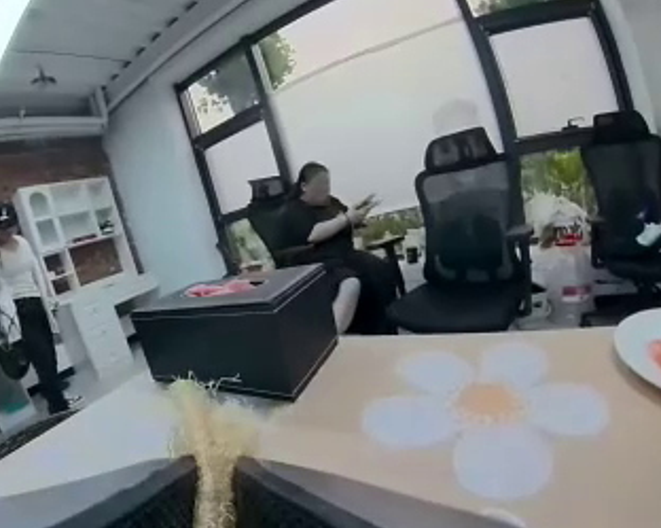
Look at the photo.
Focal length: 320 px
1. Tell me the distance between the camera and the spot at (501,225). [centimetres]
about 150 centimeters
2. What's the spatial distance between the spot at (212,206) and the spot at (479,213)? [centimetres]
about 244 centimeters
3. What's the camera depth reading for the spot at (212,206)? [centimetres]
about 308 centimeters
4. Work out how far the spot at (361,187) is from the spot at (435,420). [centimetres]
about 254 centimeters
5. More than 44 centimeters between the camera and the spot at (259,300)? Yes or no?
no
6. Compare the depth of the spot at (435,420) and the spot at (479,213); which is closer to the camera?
the spot at (435,420)
